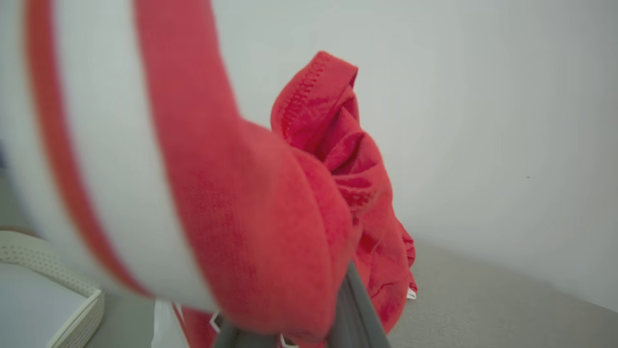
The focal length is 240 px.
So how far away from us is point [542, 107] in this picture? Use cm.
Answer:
roughly 45 centimetres
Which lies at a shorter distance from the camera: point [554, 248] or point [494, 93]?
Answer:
point [494, 93]
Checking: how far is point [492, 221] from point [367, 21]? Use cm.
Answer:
roughly 55 centimetres
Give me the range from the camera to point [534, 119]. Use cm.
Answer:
roughly 46 centimetres
